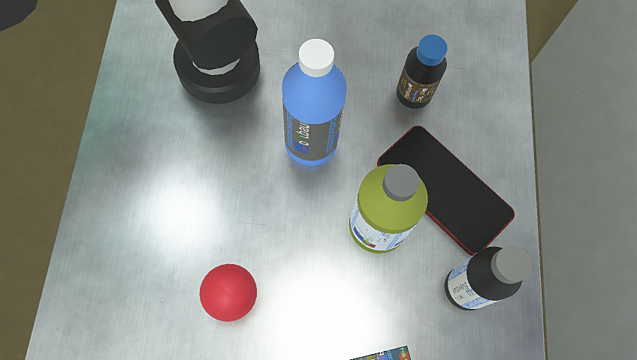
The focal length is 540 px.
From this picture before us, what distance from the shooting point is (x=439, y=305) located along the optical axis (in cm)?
57.5

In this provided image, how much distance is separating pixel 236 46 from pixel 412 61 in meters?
0.19

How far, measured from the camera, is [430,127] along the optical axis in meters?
0.65

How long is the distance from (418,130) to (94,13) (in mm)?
1228

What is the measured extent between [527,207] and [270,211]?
29.1 cm

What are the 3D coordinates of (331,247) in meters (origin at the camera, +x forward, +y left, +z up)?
(0.592, -0.014, -0.073)

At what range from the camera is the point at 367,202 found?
0.50 metres

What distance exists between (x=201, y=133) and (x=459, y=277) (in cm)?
32.8

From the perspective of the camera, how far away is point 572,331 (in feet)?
3.78

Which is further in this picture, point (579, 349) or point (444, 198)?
point (579, 349)

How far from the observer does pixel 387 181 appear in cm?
46.4

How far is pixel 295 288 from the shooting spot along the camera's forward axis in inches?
22.65

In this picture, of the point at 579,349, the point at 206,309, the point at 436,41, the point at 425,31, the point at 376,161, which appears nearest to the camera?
the point at 206,309

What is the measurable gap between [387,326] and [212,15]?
0.36 meters

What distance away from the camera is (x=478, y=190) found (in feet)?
2.01

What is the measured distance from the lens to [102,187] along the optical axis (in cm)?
60.5

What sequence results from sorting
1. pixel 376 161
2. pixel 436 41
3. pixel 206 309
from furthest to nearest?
1. pixel 376 161
2. pixel 436 41
3. pixel 206 309

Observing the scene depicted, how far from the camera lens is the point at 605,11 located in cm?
113.5

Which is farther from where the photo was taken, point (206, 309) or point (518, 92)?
point (518, 92)

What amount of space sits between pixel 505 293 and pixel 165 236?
1.151ft

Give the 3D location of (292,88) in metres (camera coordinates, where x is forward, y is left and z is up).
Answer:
(0.495, 0.024, 0.084)

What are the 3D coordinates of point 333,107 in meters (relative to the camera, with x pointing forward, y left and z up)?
(0.504, -0.014, 0.067)
